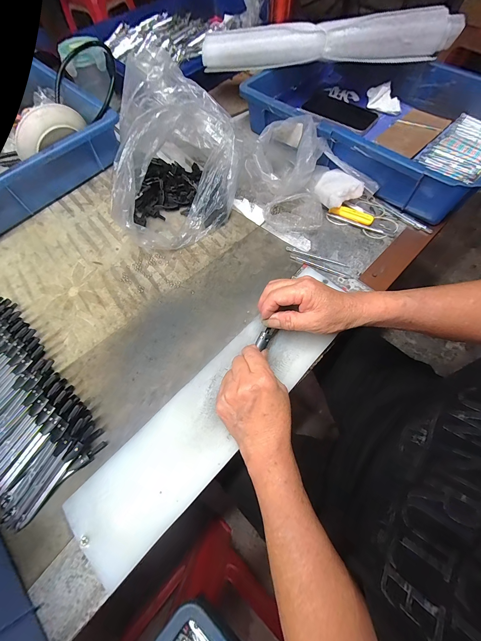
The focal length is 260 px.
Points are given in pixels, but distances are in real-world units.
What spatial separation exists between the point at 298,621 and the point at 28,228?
600mm

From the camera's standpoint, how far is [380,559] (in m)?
0.192

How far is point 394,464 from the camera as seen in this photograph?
0.765ft

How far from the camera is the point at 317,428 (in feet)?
2.907

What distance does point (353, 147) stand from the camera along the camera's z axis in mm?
397

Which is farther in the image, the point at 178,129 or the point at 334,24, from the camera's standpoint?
the point at 334,24

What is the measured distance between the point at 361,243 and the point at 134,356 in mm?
367

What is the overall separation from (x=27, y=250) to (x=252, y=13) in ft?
2.140

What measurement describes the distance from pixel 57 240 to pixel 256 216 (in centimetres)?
32.4

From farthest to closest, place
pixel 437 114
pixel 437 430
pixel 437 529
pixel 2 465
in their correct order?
pixel 437 114
pixel 2 465
pixel 437 430
pixel 437 529

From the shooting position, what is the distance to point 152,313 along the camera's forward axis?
36.9cm

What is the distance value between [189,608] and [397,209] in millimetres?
606

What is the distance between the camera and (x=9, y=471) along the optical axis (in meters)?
0.271

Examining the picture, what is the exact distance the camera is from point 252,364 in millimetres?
272

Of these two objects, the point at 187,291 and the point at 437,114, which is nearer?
the point at 187,291

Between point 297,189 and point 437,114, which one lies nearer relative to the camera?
point 297,189

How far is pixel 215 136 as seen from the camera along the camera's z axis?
0.375m

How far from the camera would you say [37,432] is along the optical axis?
0.280 meters

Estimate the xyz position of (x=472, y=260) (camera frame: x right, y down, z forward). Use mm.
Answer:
(966, -250, 1099)

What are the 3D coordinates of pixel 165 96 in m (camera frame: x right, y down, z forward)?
(-0.108, -0.323, 0.381)

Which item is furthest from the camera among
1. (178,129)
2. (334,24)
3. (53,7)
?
(53,7)

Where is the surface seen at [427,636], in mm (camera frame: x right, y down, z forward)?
(105, 177, 148)

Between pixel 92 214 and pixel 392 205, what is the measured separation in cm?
49.6
